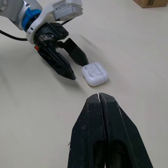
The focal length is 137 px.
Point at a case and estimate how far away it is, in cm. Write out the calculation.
Pixel: (95, 73)
Edges: (84, 78), (105, 69)
Size in pixels = √((105 - 84)² + (78 - 69)²) = 23 px
Physical size ≈ 4.4 cm
Distance from the camera = focal length × physical size / size in pixels = 137 × 4.4 / 23 = 26.2 cm
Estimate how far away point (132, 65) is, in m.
0.30
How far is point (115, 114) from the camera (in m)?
0.07
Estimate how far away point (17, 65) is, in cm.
28.1
